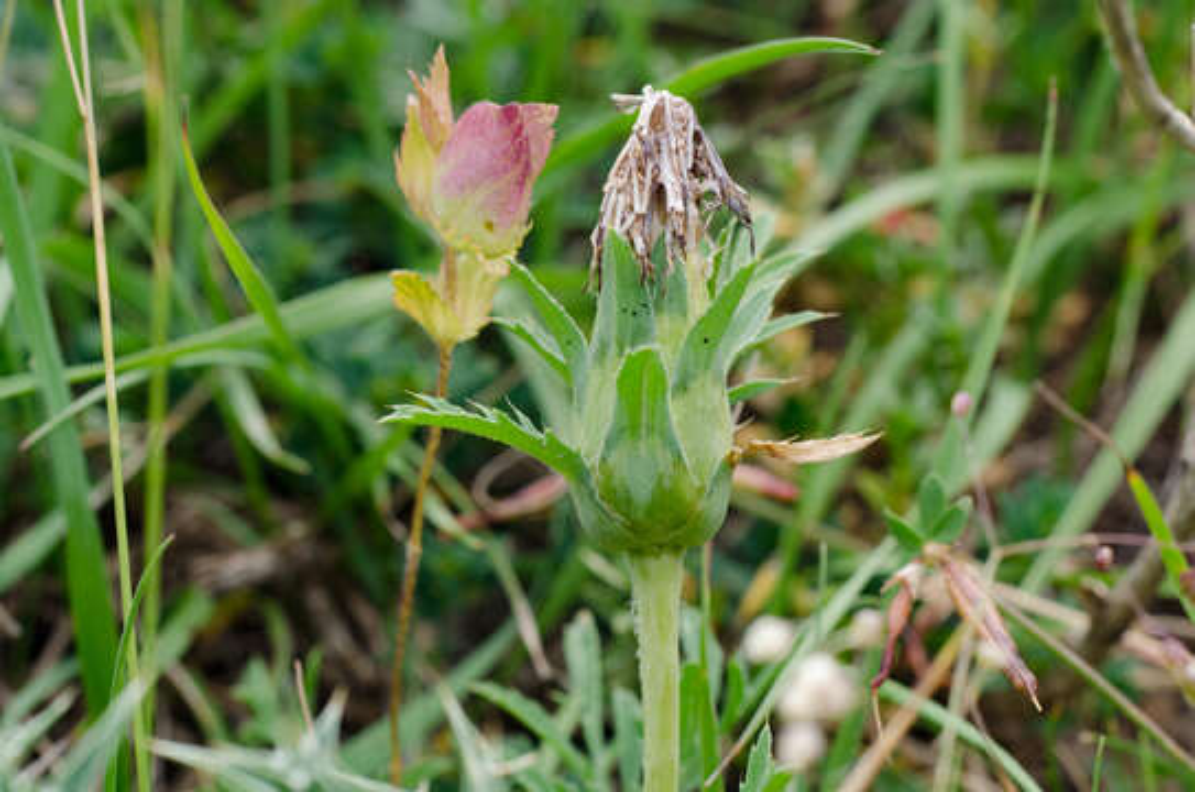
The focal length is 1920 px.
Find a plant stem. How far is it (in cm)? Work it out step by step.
Location: (412, 575)
Endpoints: (390, 777), (443, 346)
Span in pixels = sqrt((443 - 390)^2 + (777 - 346)^2) = 434 px
Physical span ≈ 4.0 cm
Depth = focal length * physical span / span in pixels = 1920 * 4.0 / 434 = 17.7 cm
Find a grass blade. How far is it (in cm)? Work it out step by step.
Location: (696, 86)
Endpoints: (546, 166), (872, 47)
Span in pixels = sqrt((872 - 546)^2 + (166 - 47)^2) = 347 px
Physical span ≈ 3.4 cm
Depth = focal length * physical span / span in pixels = 1920 * 3.4 / 347 = 18.8 cm
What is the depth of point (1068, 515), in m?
0.221
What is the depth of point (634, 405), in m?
0.140
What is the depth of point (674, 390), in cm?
14.3
